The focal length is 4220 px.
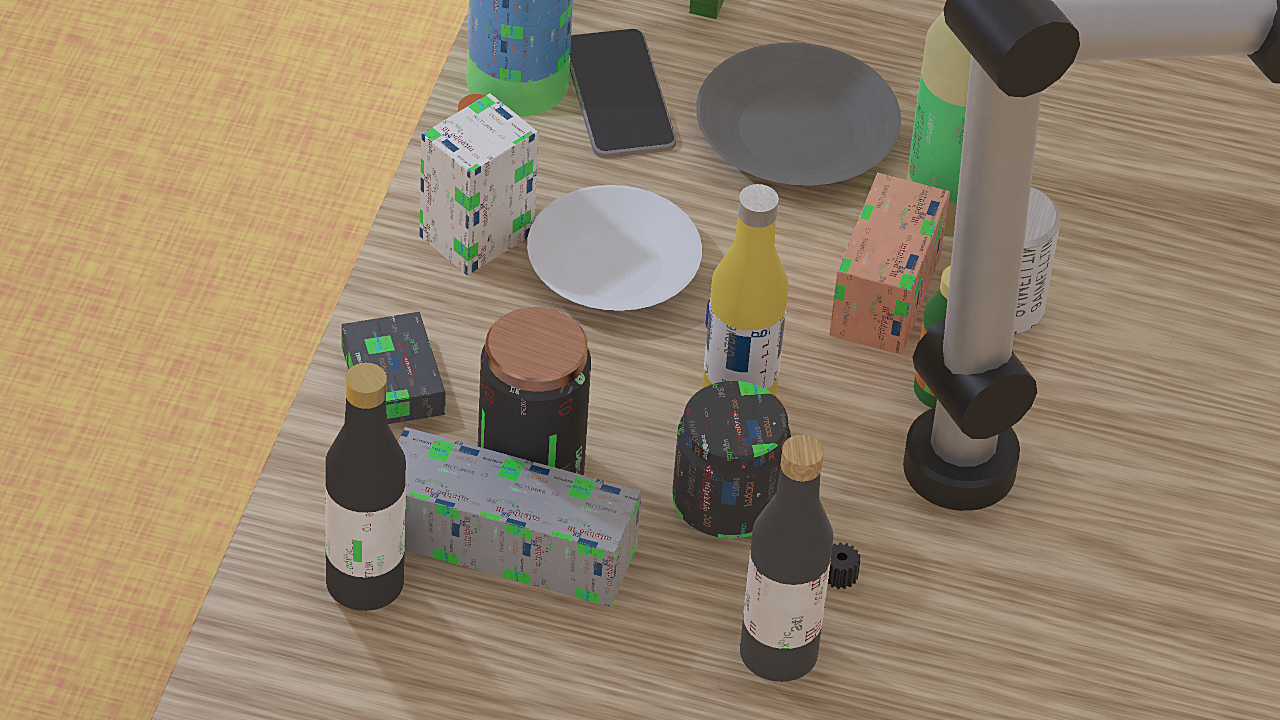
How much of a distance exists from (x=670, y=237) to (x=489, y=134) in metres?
0.187

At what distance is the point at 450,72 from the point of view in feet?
11.922

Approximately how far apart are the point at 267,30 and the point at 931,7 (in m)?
1.166

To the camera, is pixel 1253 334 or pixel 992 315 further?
pixel 1253 334

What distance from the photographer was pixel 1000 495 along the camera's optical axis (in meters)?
3.323

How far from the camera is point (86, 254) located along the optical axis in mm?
4427

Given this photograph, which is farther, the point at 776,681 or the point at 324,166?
the point at 324,166

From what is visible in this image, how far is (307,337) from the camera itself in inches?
171.77

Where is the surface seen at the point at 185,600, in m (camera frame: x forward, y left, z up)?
(4.117, 0.444, -0.235)

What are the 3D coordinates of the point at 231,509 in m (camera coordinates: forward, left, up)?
(4.199, 0.407, -0.149)

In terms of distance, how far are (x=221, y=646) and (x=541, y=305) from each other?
437 millimetres

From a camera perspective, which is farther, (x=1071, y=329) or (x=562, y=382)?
(x=1071, y=329)

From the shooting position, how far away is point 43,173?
14.781 ft

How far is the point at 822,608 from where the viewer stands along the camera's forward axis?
316.1 centimetres

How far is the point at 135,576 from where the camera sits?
4134 millimetres

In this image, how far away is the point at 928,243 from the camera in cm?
341.5

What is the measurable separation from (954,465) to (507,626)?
14.91 inches
